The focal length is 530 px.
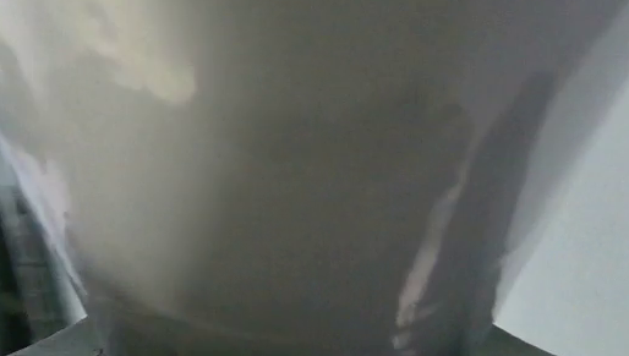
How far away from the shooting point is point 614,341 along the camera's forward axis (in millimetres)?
283

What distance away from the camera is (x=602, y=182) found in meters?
0.294

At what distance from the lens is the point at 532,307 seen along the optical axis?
0.983 ft

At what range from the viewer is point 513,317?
0.303 metres

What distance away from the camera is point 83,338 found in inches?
3.30

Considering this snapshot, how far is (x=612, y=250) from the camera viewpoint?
0.945 ft

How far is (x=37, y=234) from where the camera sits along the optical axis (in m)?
0.450

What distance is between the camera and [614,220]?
0.949ft

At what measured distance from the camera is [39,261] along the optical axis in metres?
0.443
